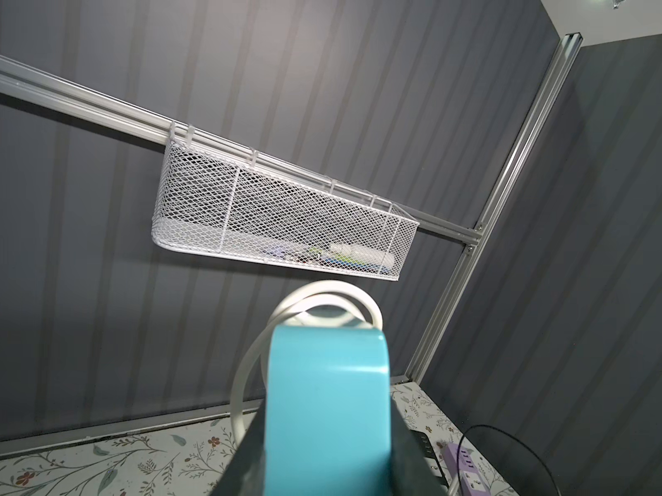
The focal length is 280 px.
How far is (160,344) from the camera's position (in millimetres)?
465

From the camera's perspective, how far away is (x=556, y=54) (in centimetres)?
69.1

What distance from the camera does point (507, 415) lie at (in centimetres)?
69.5

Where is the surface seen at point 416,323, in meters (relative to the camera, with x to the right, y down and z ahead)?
(0.249, 0.208, 0.825)

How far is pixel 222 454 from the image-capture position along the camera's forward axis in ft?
1.54

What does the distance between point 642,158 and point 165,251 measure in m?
0.91

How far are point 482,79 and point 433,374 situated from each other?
0.75 metres

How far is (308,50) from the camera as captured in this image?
1.349 ft

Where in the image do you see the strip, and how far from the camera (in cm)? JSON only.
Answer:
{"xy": [468, 475], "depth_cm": 61.5}

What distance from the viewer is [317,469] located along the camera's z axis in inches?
2.67

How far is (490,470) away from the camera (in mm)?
652

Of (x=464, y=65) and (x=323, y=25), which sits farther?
(x=464, y=65)

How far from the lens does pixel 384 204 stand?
56.8cm

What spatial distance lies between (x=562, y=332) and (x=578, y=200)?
0.929 feet

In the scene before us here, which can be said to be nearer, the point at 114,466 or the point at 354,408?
the point at 354,408

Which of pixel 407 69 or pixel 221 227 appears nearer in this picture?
pixel 221 227

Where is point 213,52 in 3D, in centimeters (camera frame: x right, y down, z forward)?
(-15.2, -23.7, 35.6)

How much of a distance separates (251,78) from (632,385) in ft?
2.76
